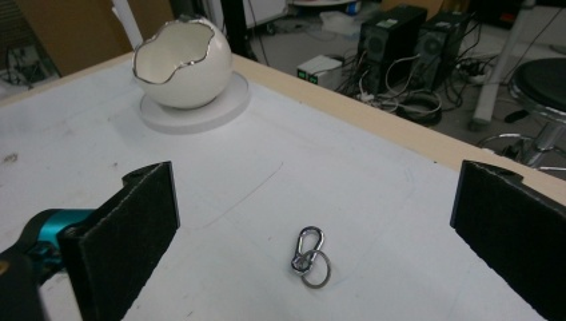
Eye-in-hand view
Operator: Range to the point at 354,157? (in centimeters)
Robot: Depth: 34 centimeters.
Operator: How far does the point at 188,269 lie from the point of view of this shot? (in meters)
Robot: It's 0.25 meters away.
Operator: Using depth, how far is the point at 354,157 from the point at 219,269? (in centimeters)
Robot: The distance is about 19 centimeters.
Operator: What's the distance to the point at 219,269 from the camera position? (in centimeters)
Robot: Estimated at 25 centimeters.
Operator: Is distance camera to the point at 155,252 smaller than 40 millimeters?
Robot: no
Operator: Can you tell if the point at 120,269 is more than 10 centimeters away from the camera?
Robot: no
